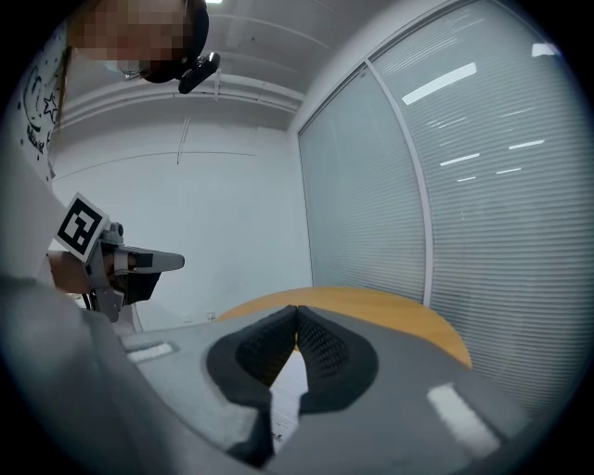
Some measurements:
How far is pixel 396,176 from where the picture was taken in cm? Approximately 66.2 centimeters.
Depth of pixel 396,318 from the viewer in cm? Estimated at 45.9 centimeters.
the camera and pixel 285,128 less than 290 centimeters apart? yes
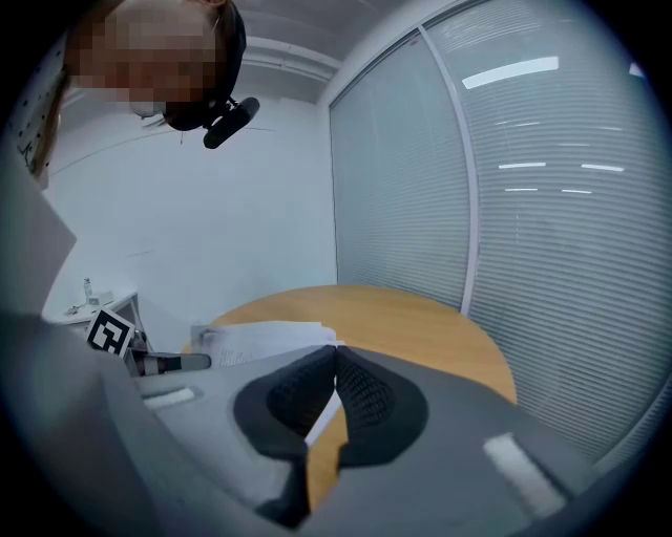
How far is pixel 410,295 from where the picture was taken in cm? Approximately 76.1 centimeters.
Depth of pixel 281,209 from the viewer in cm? Estimated at 143.6 centimeters.
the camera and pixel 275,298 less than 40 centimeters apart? no
